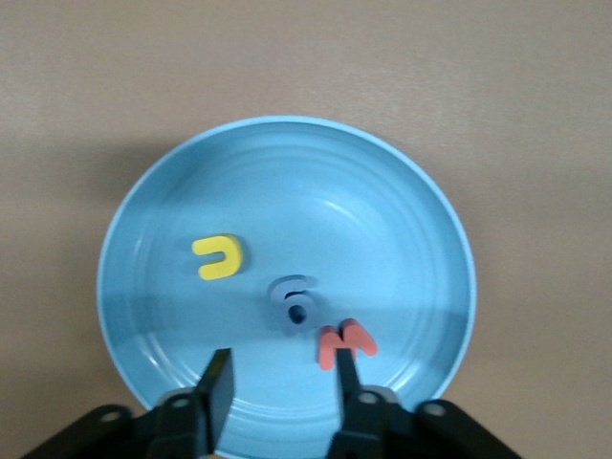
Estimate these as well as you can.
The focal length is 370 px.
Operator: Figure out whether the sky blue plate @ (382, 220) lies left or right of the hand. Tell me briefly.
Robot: Looks like right.
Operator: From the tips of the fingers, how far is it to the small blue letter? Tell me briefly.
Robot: The gap is 4.9 centimeters.
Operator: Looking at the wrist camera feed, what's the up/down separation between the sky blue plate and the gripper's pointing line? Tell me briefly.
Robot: 6.1 centimeters up in the tool frame.
